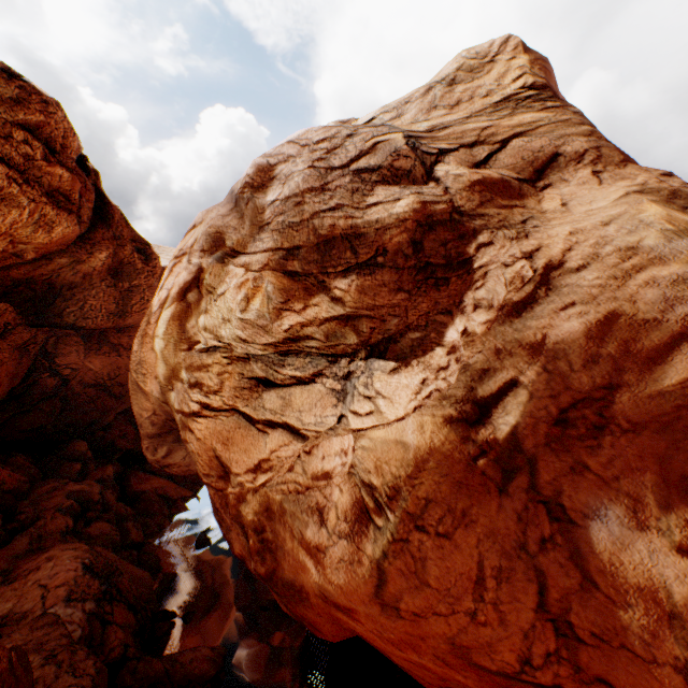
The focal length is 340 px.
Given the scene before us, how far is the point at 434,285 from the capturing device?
10.9 metres

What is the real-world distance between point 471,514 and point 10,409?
3440 cm

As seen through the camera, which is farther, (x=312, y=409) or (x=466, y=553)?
(x=312, y=409)

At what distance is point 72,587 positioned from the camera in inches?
730

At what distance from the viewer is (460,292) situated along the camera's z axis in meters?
10.3

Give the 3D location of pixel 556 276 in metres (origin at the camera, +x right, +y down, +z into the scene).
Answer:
(5.58, -1.77, 9.05)

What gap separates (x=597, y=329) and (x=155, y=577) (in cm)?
3437

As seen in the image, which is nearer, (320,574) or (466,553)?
(466,553)

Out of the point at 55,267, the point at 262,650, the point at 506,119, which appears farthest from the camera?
the point at 55,267

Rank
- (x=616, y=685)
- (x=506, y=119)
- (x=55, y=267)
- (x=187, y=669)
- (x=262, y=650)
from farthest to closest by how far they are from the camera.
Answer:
(x=55, y=267) > (x=262, y=650) > (x=187, y=669) > (x=506, y=119) > (x=616, y=685)

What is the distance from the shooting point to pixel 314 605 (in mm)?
9734

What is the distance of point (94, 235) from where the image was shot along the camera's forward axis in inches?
991

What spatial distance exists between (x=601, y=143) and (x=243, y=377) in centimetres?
1540

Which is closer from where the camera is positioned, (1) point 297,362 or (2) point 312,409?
(2) point 312,409

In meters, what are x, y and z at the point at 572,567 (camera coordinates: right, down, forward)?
(5.14, 5.02, 7.73)

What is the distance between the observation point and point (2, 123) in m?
19.0

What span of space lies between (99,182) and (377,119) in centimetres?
2294

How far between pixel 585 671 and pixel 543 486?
387 cm

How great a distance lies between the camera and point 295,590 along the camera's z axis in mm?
10008

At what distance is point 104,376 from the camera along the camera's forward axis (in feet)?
98.1

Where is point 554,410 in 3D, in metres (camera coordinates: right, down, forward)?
(5.13, 1.61, 8.40)

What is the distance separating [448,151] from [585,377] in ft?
33.0

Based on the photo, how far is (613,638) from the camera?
24.2 ft
